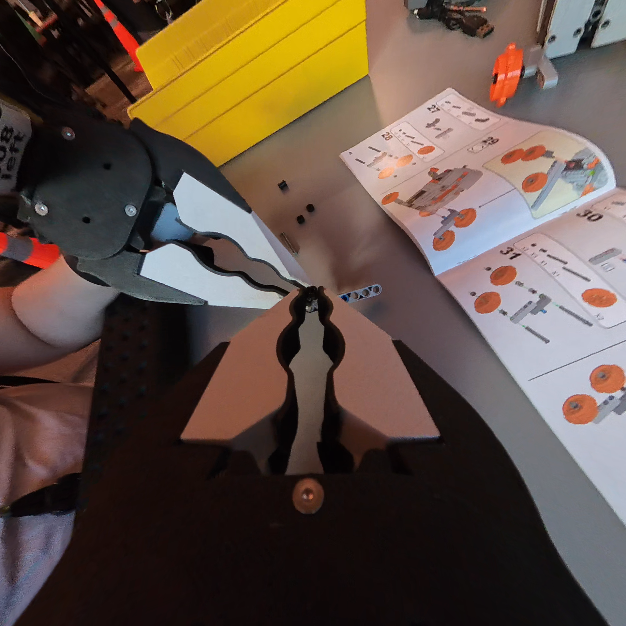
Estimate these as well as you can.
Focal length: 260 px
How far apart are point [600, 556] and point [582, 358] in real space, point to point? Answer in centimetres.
8.7cm
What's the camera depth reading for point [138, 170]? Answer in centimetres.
13.8cm
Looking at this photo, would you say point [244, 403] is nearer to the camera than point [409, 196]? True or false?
true
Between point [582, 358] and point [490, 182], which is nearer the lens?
point [582, 358]
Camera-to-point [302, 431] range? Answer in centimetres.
17.8cm
